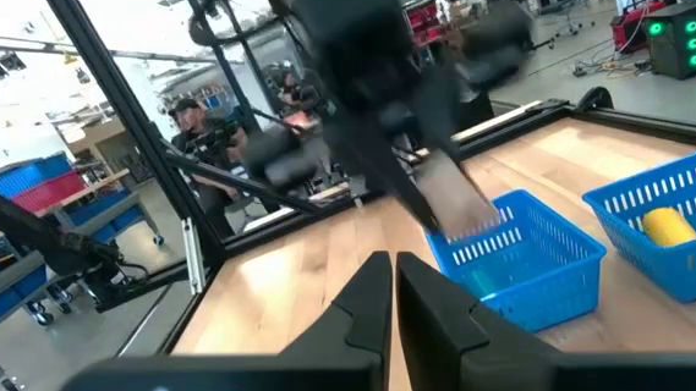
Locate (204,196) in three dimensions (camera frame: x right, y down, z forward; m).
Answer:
(-0.291, 0.002, 0.818)

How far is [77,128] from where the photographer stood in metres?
3.890

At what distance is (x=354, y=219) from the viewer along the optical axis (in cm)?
72.2

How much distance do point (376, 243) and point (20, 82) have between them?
4.422 metres

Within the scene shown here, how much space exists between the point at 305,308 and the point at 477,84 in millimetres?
360

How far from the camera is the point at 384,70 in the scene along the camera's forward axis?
22.5 cm

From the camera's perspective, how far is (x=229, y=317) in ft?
1.867

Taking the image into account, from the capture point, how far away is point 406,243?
1.792 feet

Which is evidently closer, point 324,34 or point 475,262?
point 324,34

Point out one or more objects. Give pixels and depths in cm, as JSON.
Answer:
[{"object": "yellow block", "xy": [668, 226], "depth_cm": 31.3}]

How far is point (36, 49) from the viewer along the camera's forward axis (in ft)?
12.122

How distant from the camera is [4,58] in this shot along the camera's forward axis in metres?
3.606

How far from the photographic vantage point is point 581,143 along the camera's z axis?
2.007 feet

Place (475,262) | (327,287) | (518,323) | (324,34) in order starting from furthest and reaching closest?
(327,287) → (475,262) → (518,323) → (324,34)

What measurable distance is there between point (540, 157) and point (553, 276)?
40.6cm

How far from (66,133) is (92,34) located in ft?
12.736

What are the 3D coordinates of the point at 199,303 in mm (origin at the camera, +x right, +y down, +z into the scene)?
(-245, 180, 663)

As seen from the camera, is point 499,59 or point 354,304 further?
point 499,59
